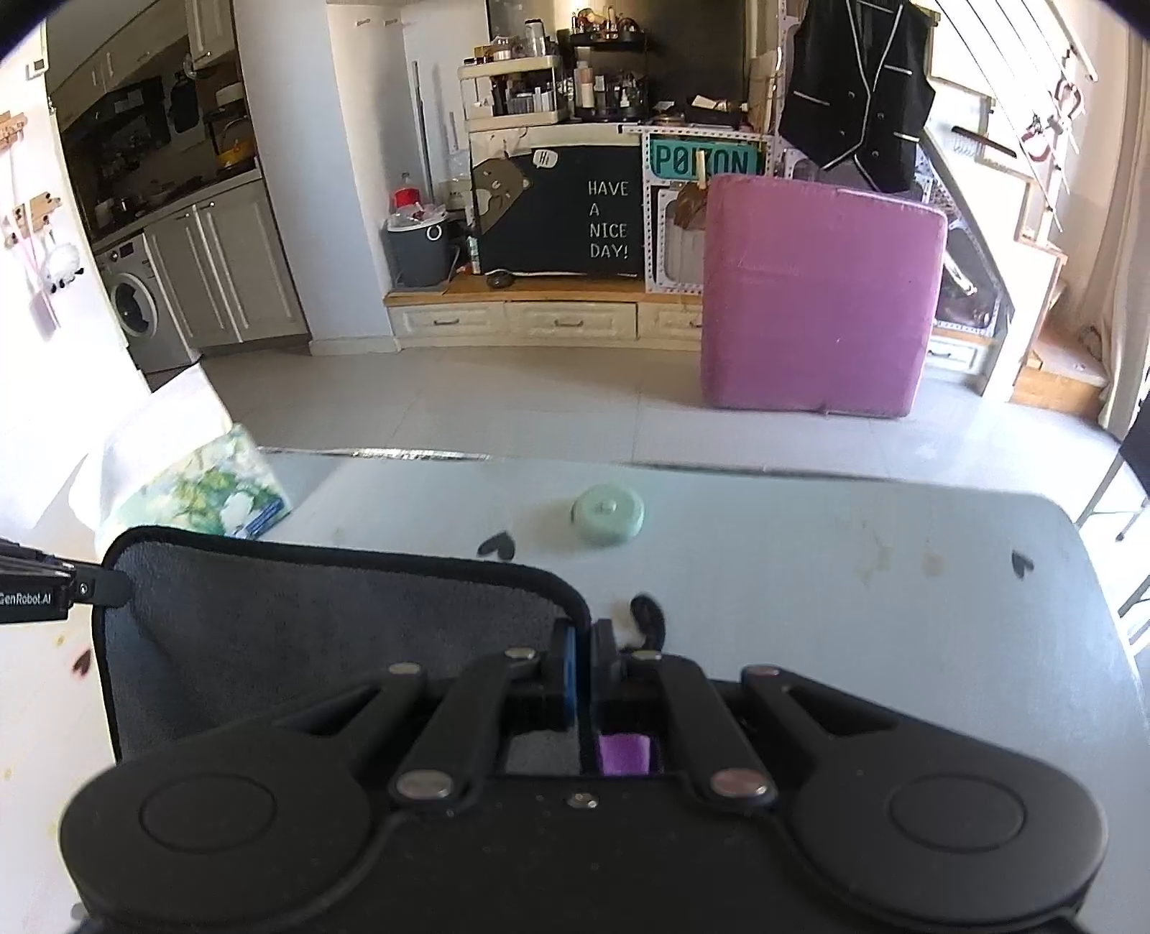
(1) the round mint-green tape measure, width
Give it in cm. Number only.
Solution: 5.1
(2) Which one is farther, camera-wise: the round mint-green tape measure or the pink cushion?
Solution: pink cushion
